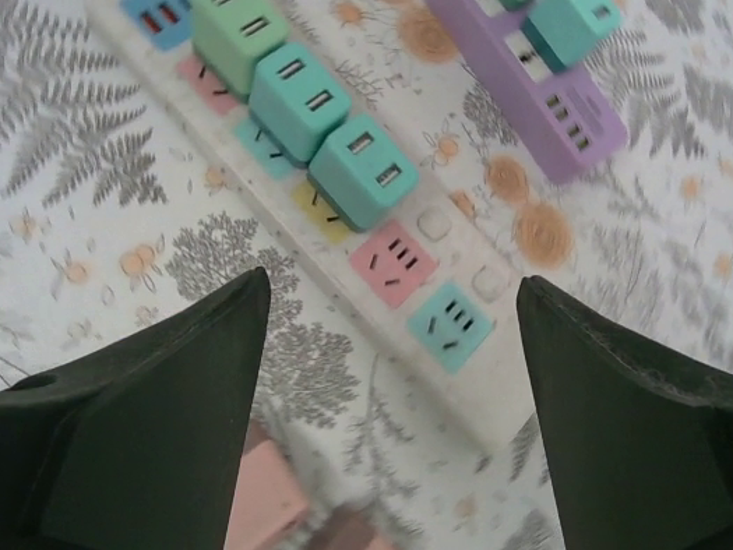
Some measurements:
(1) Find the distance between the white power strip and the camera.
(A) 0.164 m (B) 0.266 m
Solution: (B)
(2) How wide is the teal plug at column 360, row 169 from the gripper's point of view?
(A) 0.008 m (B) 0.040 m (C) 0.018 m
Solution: (B)
